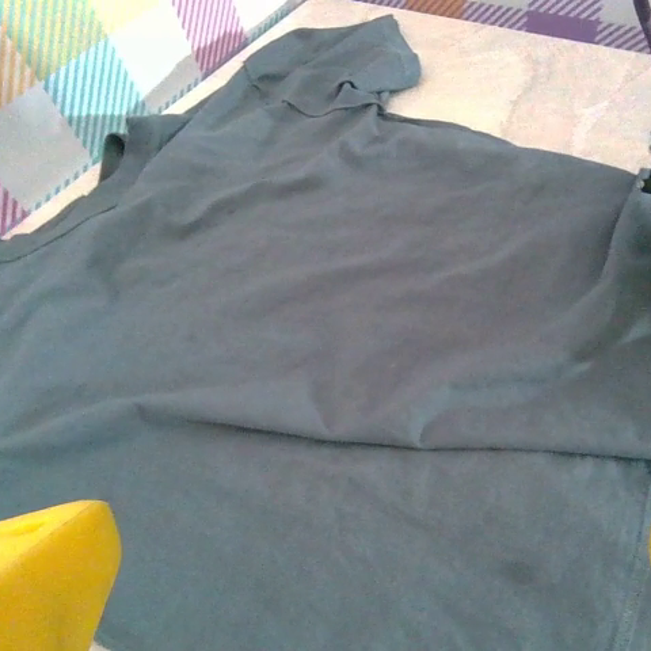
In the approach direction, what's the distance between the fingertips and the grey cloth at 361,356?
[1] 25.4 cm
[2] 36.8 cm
1
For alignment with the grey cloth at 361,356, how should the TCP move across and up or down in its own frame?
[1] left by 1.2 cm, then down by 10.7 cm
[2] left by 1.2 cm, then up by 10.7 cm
1
